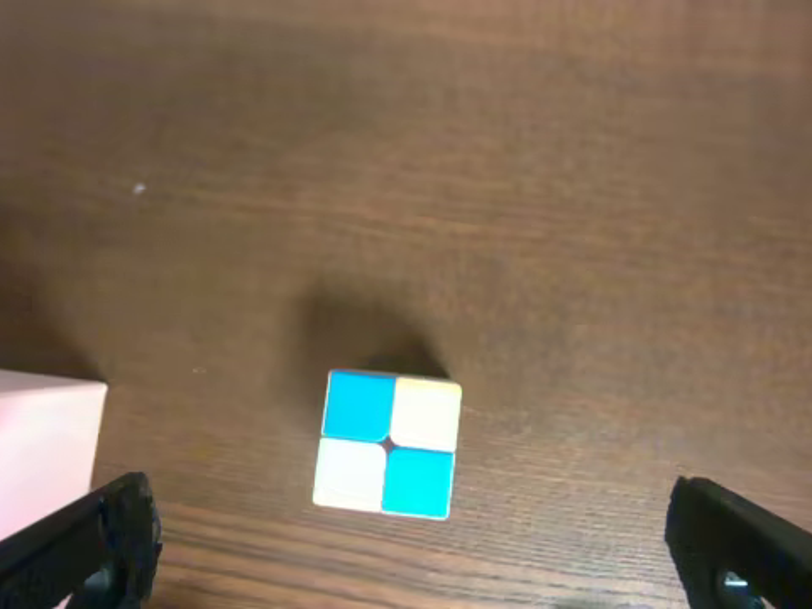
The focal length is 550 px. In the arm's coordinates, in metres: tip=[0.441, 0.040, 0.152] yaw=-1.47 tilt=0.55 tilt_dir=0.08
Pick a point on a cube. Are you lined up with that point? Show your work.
Cube: at (391, 422)
Where the gripper would land: (413, 434)
Error right in the image ~ -0.009 m
Error up in the image ~ 0.005 m
Image right, in the arm's axes = (cos(yaw), sin(yaw)) = (cos(-1.47), sin(-1.47)) = (0.101, -0.995)
Image up, in the arm's axes = (-sin(yaw), cos(yaw)) = (0.995, 0.101)
Move = error right * image right + error up * image up = -0.009 * (0.101, -0.995) + 0.005 * (0.995, 0.101) = (0.004, 0.009) m
Goal = tip + move = (0.441, 0.040) + (0.004, 0.009) = (0.445, 0.049) m
Distance to move = sqrt(0.004**2 + 0.009**2) = 0.010 m
Lined up (within 0.02 m)? 0.010 < 0.02, so yes
